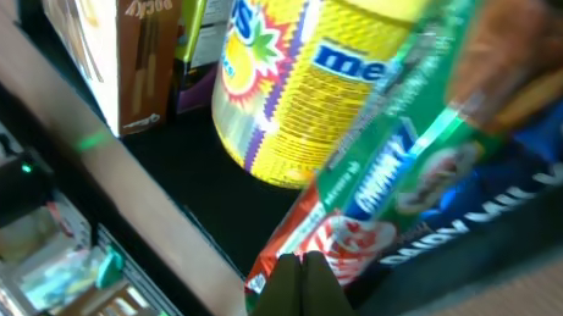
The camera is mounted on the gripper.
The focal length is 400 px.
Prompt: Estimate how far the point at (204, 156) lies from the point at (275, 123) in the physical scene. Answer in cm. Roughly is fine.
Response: About 8 centimetres.

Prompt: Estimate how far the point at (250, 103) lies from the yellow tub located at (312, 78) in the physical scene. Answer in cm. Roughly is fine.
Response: About 2 centimetres.

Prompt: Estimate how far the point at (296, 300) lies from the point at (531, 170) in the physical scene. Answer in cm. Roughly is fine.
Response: About 6 centimetres.

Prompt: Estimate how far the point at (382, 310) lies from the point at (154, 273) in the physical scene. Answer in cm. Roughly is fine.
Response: About 34 centimetres.

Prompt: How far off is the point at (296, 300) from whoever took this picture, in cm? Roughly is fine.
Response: About 7 centimetres.

